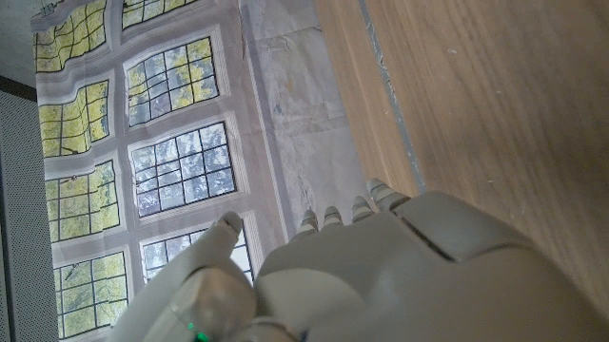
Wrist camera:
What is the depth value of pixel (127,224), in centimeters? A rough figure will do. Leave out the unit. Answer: 57
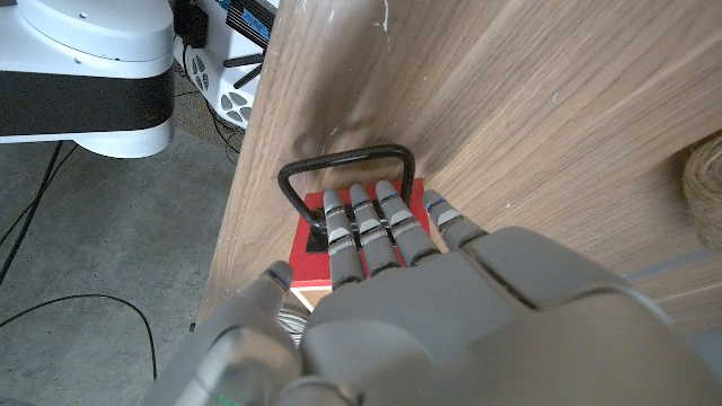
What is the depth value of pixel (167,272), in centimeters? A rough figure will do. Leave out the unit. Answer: 88
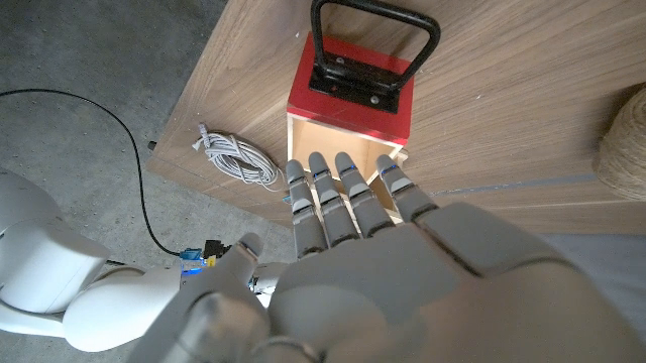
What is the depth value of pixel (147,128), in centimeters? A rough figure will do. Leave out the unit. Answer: 82
